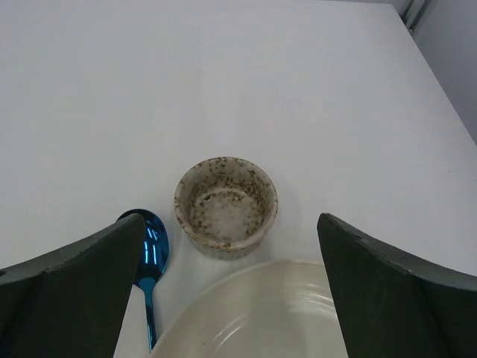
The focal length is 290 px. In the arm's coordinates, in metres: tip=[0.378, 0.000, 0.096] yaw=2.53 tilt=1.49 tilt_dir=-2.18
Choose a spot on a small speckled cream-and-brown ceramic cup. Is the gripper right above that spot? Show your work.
Small speckled cream-and-brown ceramic cup: pixel (226, 199)
Spot straight below the gripper: (227, 271)
Offset right in the image ≈ -0.003 m
Offset up in the image ≈ 0.054 m
Image right, in the arm's axes = (cos(yaw), sin(yaw)) = (cos(2.53), sin(2.53)) = (-0.819, 0.574)
Image up, in the arm's axes = (-sin(yaw), cos(yaw)) = (-0.574, -0.819)
Move = offset right × image right + offset up × image up = -0.003 × (-0.819, 0.574) + 0.054 × (-0.574, -0.819) = (-0.029, -0.046) m
Target = tip + move = (0.378, 0.000) + (-0.029, -0.046) = (0.349, -0.046) m
Distance to move = √((-0.029)² + (-0.046)²) = 0.054 m
Lined up (within 0.02 m)? 0.054 ≥ 0.02, so no
